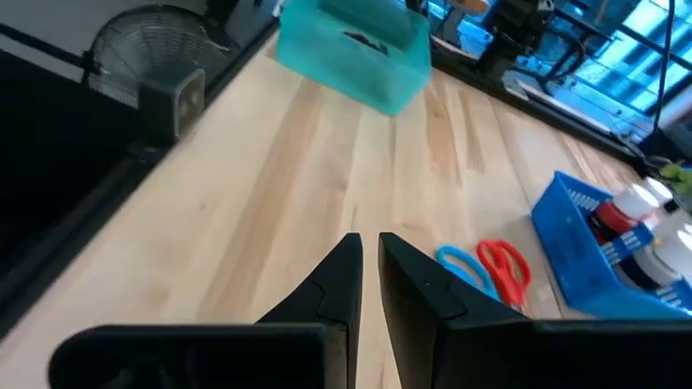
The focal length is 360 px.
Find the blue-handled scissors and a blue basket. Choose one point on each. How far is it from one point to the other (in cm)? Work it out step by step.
Blue-handled scissors: at (448, 250), depth: about 31.1 cm
Blue basket: at (582, 260), depth: about 32.4 cm
Gap across the image: about 12.9 cm
Depth gap = 32.4 - 31.1 = 1.3 cm
Distance = sqrt(gap across the image^2 + depth gap^2) = sqrt(12.9^2 + 1.3^2) = 13.0 cm
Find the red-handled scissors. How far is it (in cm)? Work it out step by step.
Position in the image: (510, 286)
Edge pixels: (491, 239), (524, 300)
Size in the image = sqrt((524 - 491)^2 + (300 - 239)^2) = 69 px
Actual size: about 6.2 cm
Distance = focal length * actual size / size in the image = 360 * 6.2 / 69 = 32.3 cm
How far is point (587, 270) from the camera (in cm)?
31.5
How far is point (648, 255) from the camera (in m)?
0.298
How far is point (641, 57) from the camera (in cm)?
302.3
